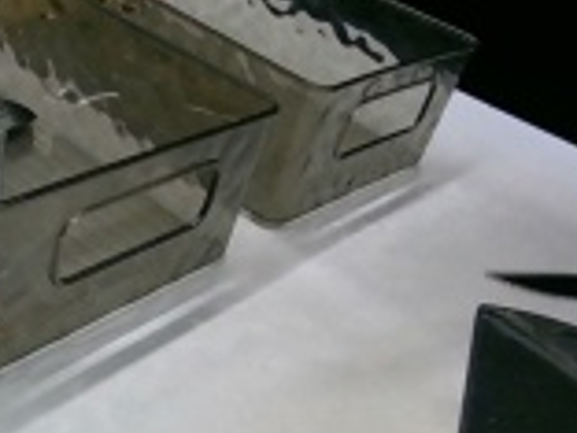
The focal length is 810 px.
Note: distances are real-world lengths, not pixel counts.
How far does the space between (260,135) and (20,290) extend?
0.399 ft

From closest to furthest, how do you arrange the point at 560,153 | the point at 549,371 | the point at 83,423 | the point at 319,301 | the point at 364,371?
the point at 549,371, the point at 83,423, the point at 364,371, the point at 319,301, the point at 560,153

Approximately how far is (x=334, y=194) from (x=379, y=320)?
0.302 ft

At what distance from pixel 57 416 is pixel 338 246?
187mm

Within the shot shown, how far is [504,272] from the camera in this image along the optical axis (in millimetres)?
433

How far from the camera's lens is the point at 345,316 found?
1.192ft

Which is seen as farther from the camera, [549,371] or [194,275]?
[194,275]

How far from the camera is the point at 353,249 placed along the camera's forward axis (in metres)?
0.410

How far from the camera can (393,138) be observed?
17.91 inches

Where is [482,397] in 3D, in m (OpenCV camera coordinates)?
(0.023, 0.022, 0.101)

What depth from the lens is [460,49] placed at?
0.473 m

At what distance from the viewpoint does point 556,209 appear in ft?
1.687

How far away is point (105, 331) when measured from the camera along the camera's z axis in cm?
30.4

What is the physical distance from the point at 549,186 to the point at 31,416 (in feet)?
1.243

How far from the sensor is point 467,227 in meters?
0.463

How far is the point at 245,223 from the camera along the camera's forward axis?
40.0 cm

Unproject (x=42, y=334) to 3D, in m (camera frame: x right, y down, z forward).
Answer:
(-0.089, 0.043, 0.279)

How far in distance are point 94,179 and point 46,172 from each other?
141mm

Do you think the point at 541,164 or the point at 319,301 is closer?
the point at 319,301

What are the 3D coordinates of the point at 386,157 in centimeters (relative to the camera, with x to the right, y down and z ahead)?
(5.0, -3.1, 46.3)

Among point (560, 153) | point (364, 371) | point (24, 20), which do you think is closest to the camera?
point (364, 371)

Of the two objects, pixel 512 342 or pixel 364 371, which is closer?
pixel 512 342

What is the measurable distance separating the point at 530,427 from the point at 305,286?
10.96 inches
